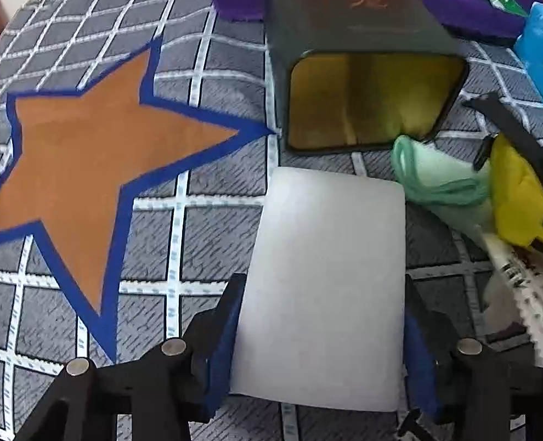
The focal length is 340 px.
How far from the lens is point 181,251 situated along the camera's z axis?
13.8cm

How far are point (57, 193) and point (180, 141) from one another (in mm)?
73

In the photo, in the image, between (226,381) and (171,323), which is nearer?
(226,381)

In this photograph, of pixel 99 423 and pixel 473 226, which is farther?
pixel 473 226

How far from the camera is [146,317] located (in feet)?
0.415

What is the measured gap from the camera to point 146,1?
0.766 ft

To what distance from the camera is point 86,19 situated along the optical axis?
0.227m

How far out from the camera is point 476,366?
2.49 inches

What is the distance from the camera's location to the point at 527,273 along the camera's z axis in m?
0.095

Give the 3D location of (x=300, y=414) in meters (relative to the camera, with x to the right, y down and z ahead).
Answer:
(0.008, 0.072, 0.110)

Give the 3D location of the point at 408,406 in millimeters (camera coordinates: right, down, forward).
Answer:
(49, 73, 108)

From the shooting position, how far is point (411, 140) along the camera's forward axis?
0.510ft

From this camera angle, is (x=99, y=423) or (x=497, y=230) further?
(x=497, y=230)

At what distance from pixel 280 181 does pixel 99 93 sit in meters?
0.143

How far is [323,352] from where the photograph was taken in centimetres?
8.8

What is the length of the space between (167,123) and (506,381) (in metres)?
0.177

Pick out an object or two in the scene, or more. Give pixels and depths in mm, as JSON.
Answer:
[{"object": "dark tin", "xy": [358, 56], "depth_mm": 110}, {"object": "green cloth", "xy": [429, 172], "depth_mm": 151}, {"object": "checked blanket", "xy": [52, 341], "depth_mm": 120}]

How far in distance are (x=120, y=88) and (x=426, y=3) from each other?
220mm
